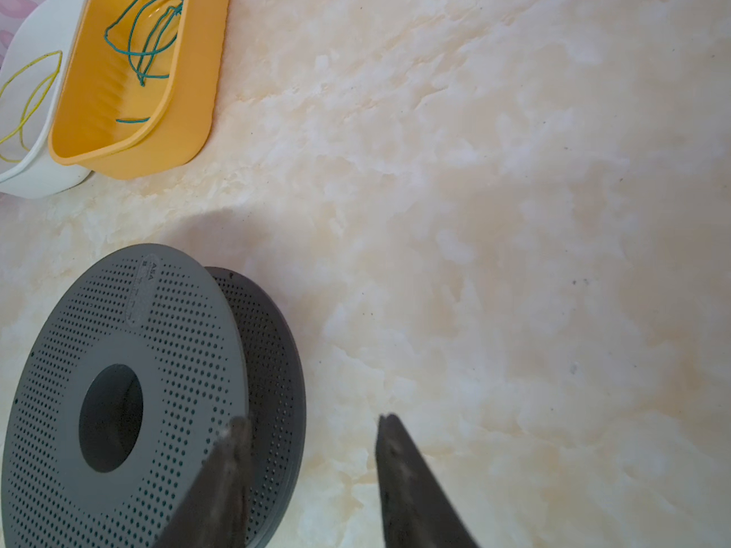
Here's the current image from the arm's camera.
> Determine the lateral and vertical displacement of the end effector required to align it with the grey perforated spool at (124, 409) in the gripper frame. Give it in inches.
left by 5.0 inches, then down by 5.6 inches
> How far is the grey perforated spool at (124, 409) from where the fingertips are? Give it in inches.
about 8.9 inches
